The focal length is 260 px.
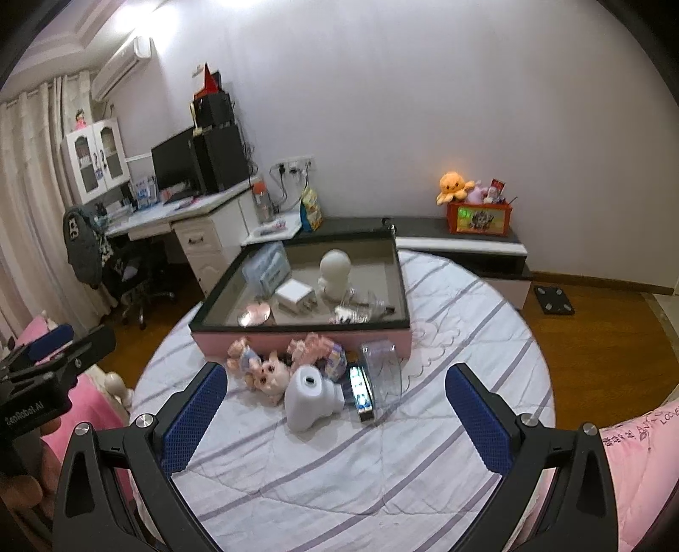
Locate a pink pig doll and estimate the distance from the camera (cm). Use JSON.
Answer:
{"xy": [259, 367], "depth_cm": 25.6}

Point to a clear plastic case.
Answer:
(382, 372)

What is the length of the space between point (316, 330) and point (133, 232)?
5.627 feet

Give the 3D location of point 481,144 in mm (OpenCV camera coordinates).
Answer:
(767, -762, 1048)

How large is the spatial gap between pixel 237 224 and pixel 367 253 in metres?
1.077

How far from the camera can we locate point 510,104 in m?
0.851

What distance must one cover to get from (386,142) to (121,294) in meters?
2.018

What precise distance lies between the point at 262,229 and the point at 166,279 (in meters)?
1.034

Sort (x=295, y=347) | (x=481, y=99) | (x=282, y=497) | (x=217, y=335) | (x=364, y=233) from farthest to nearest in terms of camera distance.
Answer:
(x=481, y=99)
(x=364, y=233)
(x=217, y=335)
(x=295, y=347)
(x=282, y=497)

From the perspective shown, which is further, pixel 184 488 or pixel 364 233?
pixel 364 233

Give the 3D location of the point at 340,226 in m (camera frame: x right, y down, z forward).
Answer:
(0.032, -0.351, 1.402)

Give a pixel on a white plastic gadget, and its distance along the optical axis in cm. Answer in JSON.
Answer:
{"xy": [310, 397], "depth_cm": 21.8}

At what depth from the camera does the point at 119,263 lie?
137.6 cm

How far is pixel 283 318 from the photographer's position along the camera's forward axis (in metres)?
0.373

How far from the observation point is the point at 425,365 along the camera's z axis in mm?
274

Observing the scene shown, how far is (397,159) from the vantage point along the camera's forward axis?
1.238 m

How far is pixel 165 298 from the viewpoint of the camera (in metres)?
1.863

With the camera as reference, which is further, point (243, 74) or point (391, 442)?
point (243, 74)

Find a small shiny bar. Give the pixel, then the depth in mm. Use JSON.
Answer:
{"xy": [361, 393], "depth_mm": 245}

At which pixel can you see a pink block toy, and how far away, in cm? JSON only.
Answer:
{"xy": [318, 350], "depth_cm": 25.9}

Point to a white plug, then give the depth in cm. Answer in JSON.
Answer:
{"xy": [295, 295], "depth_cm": 37.4}

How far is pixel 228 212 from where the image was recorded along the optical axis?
1247mm

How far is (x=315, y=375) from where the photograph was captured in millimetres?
235
